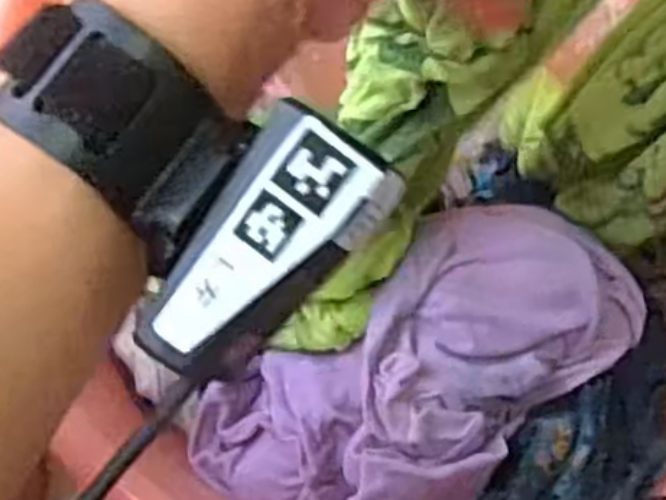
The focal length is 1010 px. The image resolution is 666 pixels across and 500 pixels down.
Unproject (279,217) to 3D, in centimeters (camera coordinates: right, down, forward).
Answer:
(-1.2, -0.8, 23.6)

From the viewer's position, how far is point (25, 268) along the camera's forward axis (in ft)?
0.75

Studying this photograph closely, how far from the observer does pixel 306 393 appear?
19.58 inches

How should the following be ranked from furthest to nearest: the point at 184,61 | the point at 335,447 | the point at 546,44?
the point at 335,447
the point at 546,44
the point at 184,61

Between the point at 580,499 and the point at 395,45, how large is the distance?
0.24 metres

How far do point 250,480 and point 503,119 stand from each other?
0.30 m

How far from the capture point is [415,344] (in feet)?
1.65

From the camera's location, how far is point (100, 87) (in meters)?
0.23

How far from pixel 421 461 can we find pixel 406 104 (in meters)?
0.17

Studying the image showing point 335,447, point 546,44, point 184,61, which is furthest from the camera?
point 335,447

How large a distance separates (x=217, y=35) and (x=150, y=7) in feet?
0.05

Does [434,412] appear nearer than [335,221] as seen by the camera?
No

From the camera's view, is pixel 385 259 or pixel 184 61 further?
pixel 385 259

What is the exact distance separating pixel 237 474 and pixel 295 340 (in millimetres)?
77

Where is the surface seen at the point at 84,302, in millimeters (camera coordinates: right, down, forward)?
(-59, 13, 243)

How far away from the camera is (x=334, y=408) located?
0.49m

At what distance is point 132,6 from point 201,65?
2.0cm

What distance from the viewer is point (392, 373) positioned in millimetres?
487

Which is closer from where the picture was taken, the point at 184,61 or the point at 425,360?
the point at 184,61

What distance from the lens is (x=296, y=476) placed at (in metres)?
0.50

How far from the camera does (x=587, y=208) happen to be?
1.937ft

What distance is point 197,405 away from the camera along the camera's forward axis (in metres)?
0.53

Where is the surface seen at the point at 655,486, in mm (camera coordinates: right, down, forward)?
(172, 126, 540)
